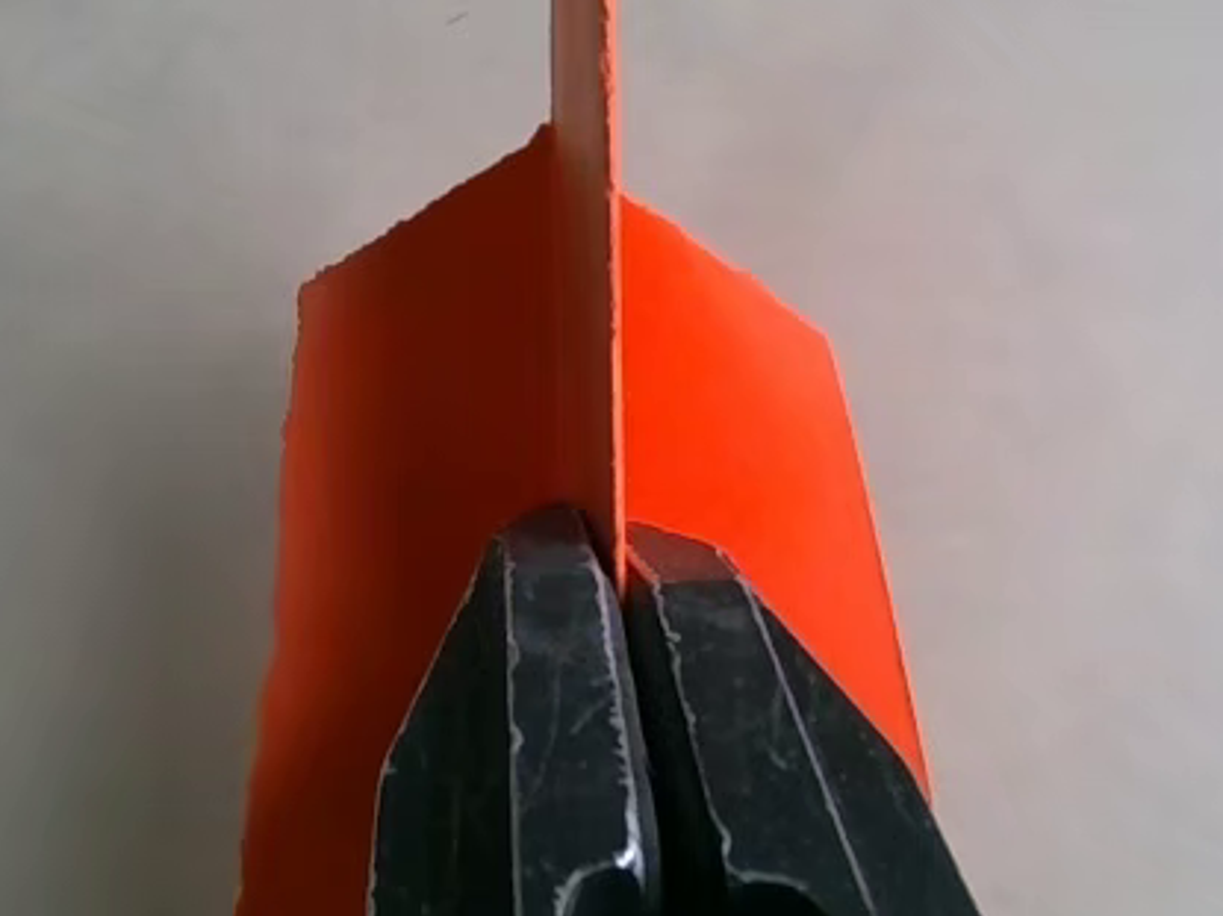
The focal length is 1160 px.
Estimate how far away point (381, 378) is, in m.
0.13
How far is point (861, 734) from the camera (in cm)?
6.8
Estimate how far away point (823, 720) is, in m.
0.07
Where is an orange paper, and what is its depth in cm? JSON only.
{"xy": [461, 372], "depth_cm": 12.2}
